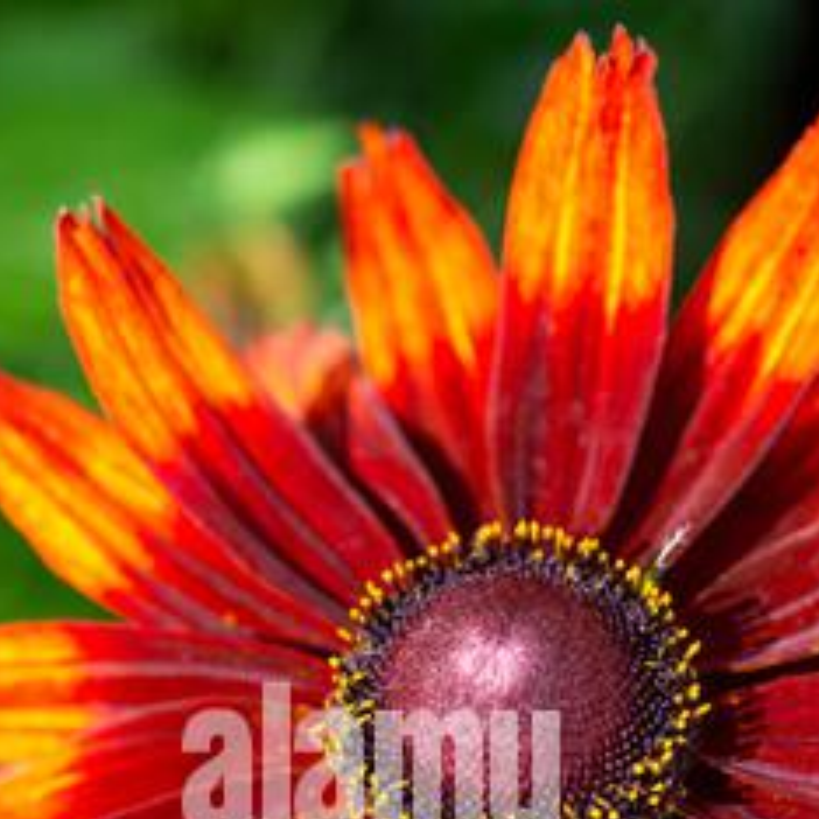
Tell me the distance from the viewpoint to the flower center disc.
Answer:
8.5 in
